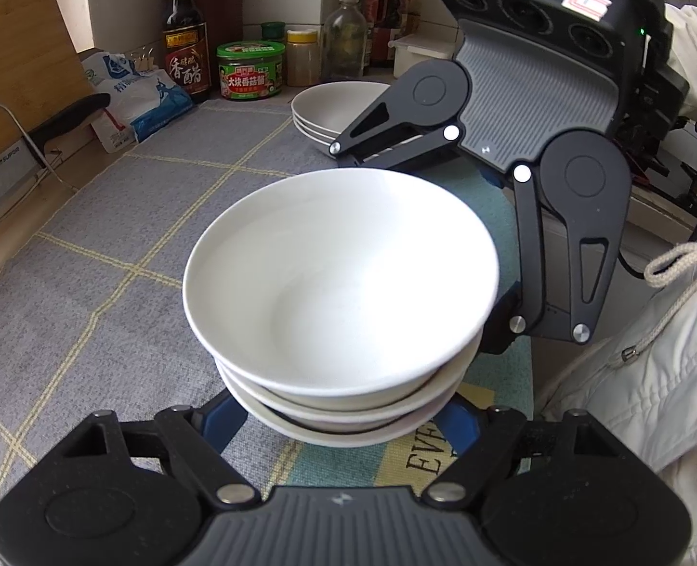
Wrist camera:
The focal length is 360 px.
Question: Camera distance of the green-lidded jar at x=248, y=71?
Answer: Close to 431mm.

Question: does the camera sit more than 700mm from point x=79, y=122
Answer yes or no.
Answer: No.

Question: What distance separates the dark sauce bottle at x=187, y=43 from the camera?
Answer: Depth: 388mm.

